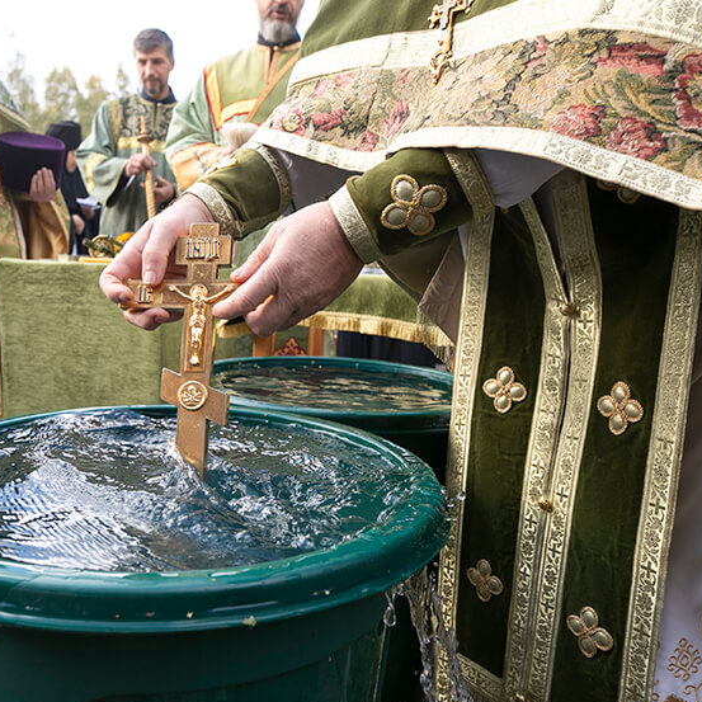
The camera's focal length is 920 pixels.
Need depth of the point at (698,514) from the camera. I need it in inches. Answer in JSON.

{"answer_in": 39.7}

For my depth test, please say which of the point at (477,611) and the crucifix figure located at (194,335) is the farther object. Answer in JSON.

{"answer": "point at (477,611)"}

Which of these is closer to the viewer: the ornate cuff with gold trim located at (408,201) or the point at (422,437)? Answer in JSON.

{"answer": "ornate cuff with gold trim located at (408,201)"}

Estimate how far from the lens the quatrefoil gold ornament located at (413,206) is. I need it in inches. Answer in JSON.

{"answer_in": 34.7}

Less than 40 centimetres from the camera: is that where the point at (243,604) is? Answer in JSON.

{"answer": false}

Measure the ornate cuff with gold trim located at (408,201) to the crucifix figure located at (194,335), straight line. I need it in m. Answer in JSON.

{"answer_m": 0.258}

